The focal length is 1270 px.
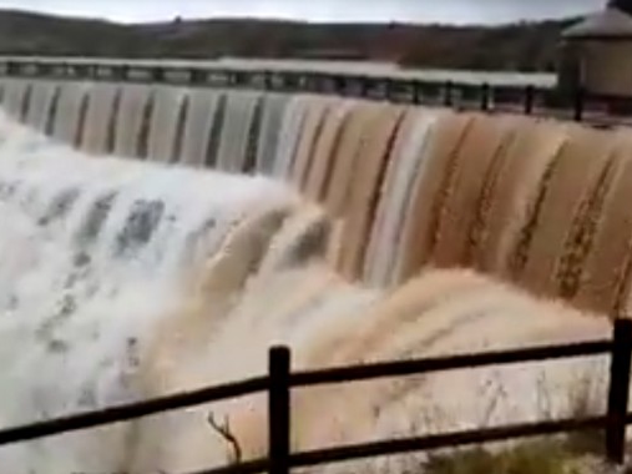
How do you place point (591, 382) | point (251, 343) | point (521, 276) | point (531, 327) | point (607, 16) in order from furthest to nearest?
point (607, 16) > point (251, 343) > point (521, 276) > point (531, 327) > point (591, 382)

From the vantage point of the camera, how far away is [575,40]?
25899 mm

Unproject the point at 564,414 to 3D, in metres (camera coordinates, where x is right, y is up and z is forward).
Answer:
(1.70, -1.21, 8.66)

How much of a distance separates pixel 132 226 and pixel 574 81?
34.0 feet

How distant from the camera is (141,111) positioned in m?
40.9

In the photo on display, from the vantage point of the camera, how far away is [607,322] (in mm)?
13524

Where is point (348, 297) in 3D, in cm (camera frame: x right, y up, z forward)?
(51, -96, 2007)

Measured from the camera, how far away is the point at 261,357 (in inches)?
748

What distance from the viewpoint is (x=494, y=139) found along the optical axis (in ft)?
63.5

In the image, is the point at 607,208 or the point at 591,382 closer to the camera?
the point at 591,382

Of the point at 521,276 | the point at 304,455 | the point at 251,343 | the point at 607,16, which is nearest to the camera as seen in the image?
the point at 304,455

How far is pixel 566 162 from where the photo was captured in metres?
16.9

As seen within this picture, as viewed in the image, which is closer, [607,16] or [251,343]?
[251,343]

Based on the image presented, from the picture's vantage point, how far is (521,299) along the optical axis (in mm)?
15591

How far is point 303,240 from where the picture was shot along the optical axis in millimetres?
23205

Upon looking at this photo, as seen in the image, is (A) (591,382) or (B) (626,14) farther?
(B) (626,14)

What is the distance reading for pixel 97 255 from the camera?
96.5 ft

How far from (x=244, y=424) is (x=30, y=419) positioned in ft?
34.7

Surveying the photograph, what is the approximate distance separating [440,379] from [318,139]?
15670 millimetres

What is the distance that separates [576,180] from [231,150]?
17.9 m

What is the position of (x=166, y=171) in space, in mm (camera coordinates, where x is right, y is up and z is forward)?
(-4076, 1783, 34593)

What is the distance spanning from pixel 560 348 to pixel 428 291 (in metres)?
11.5

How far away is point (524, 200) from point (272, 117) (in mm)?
15522
